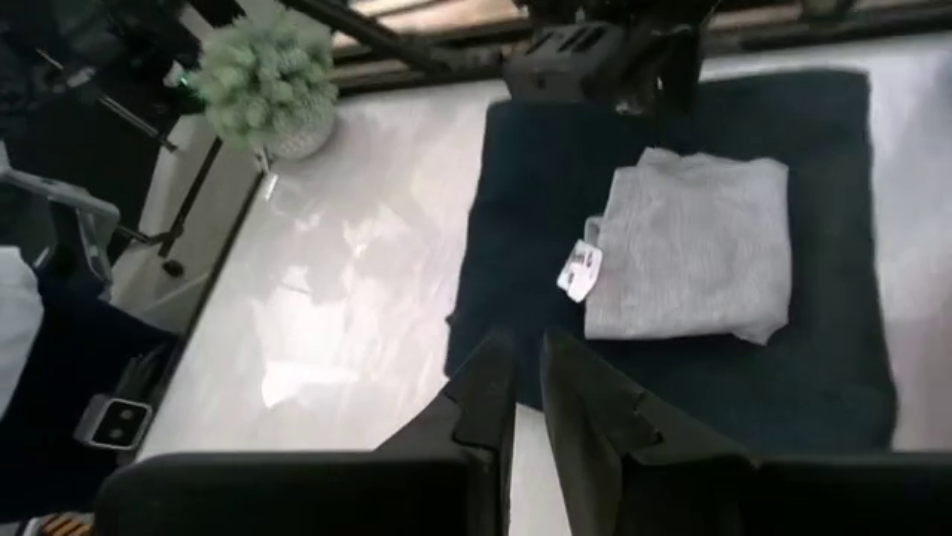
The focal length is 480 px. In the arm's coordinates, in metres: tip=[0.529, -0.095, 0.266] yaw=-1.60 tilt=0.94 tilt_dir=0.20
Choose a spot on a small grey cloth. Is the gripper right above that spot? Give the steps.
Small grey cloth: at (689, 235)
Going straight down, the gripper lands at: (610, 487)
Offset right in the picture ≈ 0.073 m
Offset up in the picture ≈ 0.134 m
Picture right, in the arm's axes = (cos(yaw), sin(yaw)) = (cos(-1.60), sin(-1.60)) = (-0.029, -1.000)
Picture up, in the arm's axes = (-sin(yaw), cos(yaw)) = (1.000, -0.029)
Move = offset right × picture right + offset up × picture up = 0.073 × (-0.029, -1.000) + 0.134 × (1.000, -0.029) = (0.132, -0.077) m
Goal = tip + move = (0.529, -0.095) + (0.132, -0.077) = (0.661, -0.172) m
Distance to move = √(0.132² + (-0.077)²) = 0.153 m
Lined up (within 0.02 m)? 0.153 ≥ 0.02, so no
